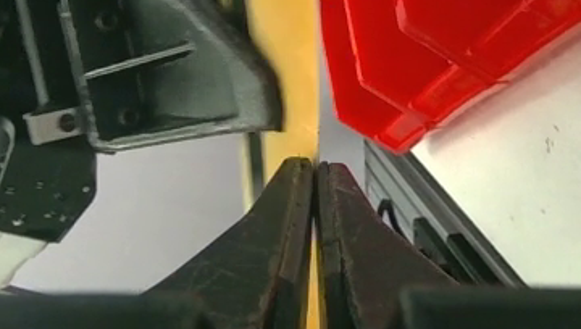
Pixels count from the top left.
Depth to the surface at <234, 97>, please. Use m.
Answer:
approximately 0.170 m
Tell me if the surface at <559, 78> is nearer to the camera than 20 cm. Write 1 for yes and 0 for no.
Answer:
0
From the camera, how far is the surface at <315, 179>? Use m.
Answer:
approximately 0.127 m
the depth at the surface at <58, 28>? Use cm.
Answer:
approximately 23.0 cm
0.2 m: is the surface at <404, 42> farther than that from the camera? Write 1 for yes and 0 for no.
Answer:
1
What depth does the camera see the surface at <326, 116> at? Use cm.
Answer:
approximately 82.9 cm
